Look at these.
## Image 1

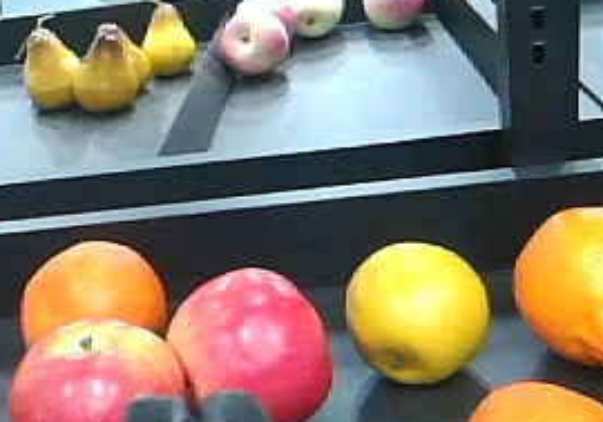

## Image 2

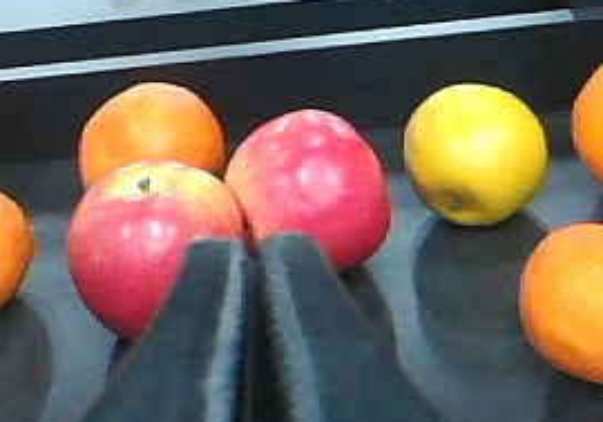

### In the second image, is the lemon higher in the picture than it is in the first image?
yes

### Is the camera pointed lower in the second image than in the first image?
yes

